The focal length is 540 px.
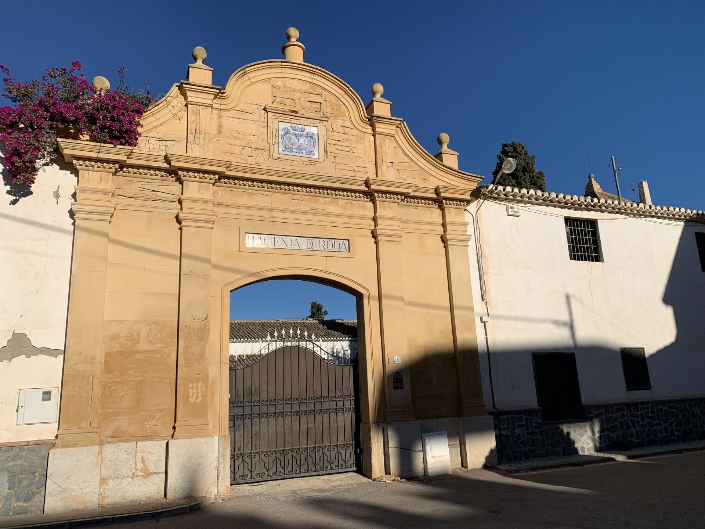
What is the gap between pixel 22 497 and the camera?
24.4ft

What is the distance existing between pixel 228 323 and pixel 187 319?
789mm

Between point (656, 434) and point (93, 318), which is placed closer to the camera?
point (93, 318)

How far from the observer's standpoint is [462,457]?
10.2 metres

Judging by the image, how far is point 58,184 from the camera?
8.71 metres

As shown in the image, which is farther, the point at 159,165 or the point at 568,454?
the point at 568,454

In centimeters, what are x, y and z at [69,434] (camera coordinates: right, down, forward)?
(-408, 244, 775)

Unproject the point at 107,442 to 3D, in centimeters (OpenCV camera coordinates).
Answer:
(-364, 264, 797)

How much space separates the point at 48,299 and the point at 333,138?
5.87 metres

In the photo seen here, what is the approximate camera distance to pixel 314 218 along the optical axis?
10.3 metres

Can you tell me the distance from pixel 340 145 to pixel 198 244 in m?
3.57

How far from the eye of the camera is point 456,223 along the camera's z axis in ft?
37.4

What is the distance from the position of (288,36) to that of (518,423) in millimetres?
9309

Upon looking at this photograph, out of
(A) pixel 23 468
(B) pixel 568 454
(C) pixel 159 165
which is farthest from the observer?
(B) pixel 568 454

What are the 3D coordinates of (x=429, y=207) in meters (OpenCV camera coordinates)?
(1.64, -1.21, 11.38)

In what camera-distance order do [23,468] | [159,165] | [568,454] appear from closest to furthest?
1. [23,468]
2. [159,165]
3. [568,454]

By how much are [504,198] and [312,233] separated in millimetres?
4795

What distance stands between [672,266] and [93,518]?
46.0ft

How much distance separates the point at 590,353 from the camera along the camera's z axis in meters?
12.3

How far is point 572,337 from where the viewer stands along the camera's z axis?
39.9 feet

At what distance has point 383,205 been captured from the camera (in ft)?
35.3

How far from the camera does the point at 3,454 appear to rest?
24.6ft

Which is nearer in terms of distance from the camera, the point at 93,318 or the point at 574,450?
the point at 93,318
